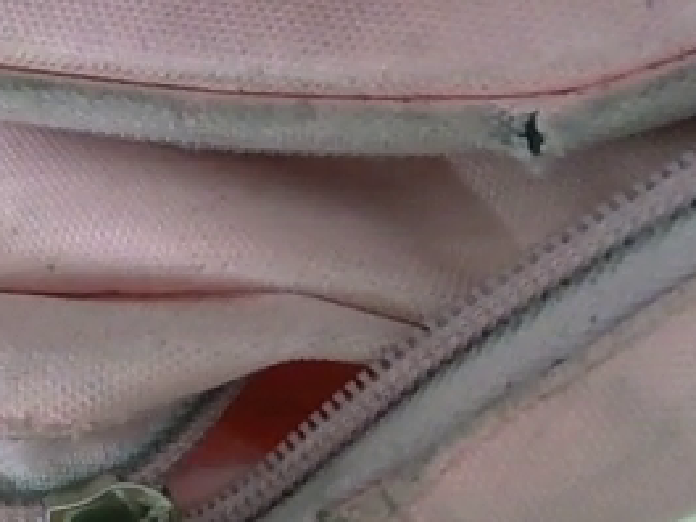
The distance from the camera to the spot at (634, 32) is 81 mm.
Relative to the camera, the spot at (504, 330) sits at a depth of 84 mm.
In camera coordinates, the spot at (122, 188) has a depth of 84 mm.
